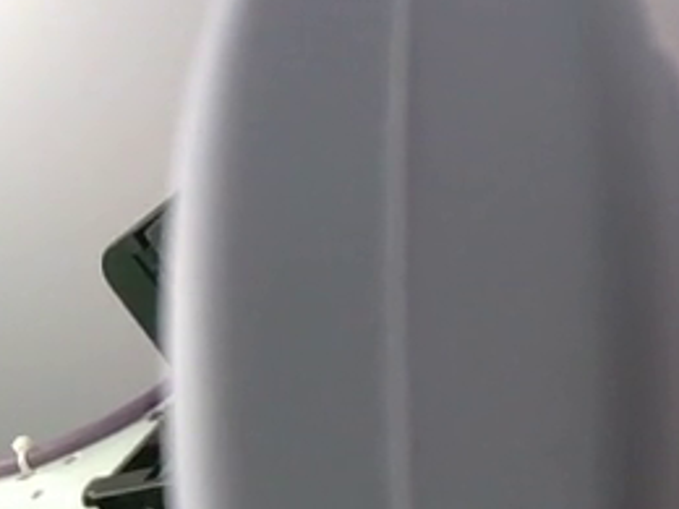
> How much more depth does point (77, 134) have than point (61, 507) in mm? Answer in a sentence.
I'd say 359 millimetres.
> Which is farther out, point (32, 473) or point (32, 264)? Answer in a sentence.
Point (32, 264) is the farther one.
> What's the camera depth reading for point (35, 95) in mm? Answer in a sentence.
Point (35, 95) sits about 741 millimetres away.
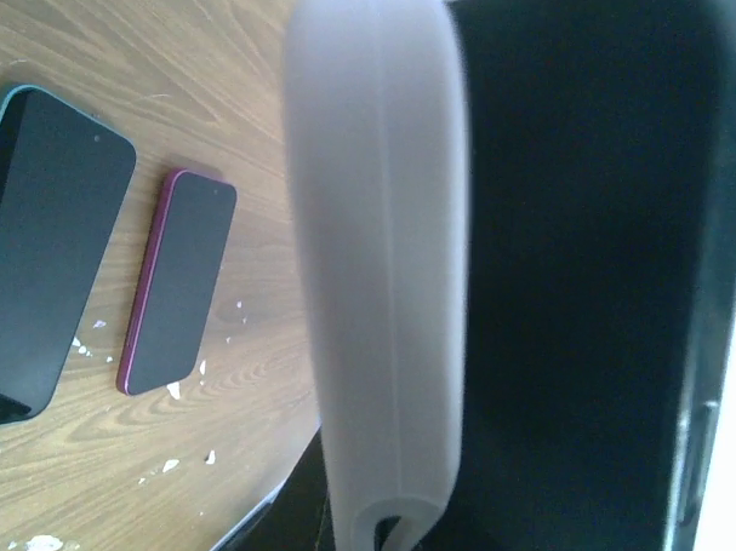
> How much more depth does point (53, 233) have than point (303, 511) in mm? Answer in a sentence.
I'd say 153 millimetres.
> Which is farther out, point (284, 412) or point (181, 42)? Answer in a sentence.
Point (284, 412) is the farther one.
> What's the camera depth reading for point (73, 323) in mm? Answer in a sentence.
Point (73, 323) sits about 236 millimetres away.
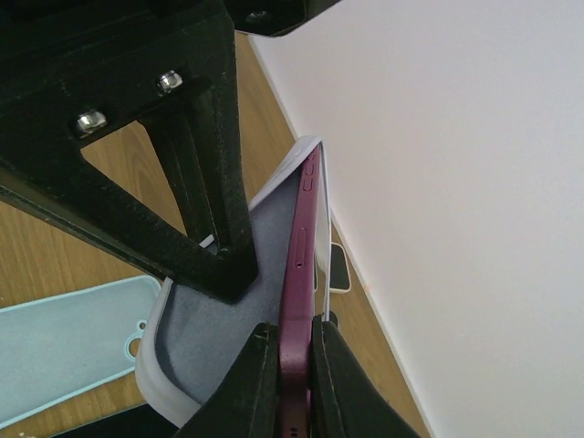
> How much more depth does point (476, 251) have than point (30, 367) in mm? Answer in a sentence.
I'd say 214 millimetres.
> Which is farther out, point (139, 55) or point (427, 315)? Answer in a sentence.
Point (427, 315) is the farther one.
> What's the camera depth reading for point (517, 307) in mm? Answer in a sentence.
Point (517, 307) sits about 440 millimetres away.
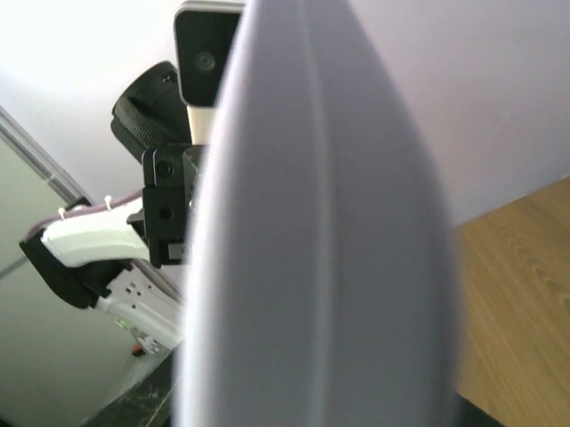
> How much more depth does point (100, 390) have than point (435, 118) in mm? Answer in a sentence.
I'd say 475 millimetres.
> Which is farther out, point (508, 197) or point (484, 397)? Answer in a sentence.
Point (508, 197) is the farther one.
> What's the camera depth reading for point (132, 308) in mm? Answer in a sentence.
Point (132, 308) sits about 458 millimetres away.
